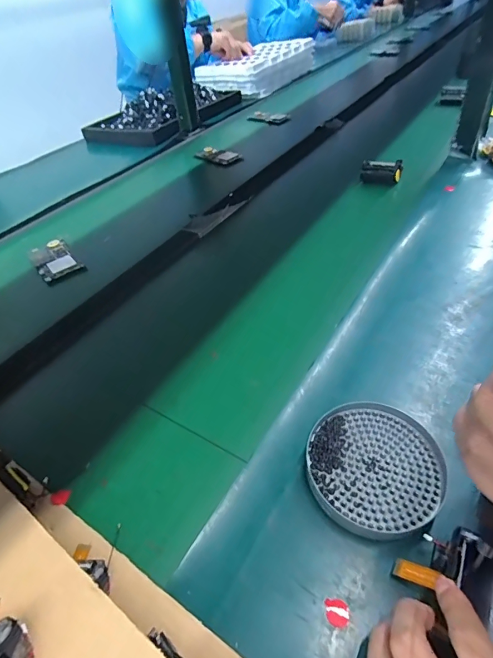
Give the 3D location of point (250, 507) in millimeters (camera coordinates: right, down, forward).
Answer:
(3, 150, 323)

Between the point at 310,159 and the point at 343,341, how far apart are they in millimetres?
751

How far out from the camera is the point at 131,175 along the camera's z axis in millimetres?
895

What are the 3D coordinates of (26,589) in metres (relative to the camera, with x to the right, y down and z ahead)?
(-0.140, 0.167, 0.246)

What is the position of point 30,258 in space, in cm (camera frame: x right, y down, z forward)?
(-37.0, -12.1, 66.2)

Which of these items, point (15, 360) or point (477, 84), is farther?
point (477, 84)

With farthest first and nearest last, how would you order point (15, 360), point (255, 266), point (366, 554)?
1. point (255, 266)
2. point (15, 360)
3. point (366, 554)

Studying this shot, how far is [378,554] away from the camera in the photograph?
29.8 cm

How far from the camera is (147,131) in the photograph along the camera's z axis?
1013 mm

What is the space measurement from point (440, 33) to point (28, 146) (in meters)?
2.35

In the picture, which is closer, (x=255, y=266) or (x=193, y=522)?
(x=193, y=522)

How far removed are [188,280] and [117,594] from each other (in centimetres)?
48.1

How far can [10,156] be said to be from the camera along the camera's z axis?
2362mm

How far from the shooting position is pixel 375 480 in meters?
0.33

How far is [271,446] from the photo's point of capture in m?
0.36

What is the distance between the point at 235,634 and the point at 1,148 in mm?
2842

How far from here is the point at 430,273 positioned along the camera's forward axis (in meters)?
0.53

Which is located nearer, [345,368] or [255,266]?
[345,368]

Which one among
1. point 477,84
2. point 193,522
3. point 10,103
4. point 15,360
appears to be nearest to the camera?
point 193,522

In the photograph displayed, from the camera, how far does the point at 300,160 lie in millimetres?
1010

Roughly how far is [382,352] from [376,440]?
0.384 feet

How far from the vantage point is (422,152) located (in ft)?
3.86

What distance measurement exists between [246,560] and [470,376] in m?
0.29
